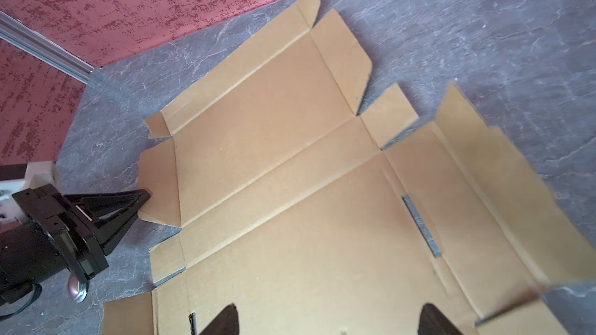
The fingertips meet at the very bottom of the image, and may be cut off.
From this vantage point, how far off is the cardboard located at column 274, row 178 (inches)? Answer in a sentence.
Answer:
Its depth is about 11 inches.
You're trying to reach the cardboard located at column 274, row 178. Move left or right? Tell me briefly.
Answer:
Left for the cardboard located at column 274, row 178.
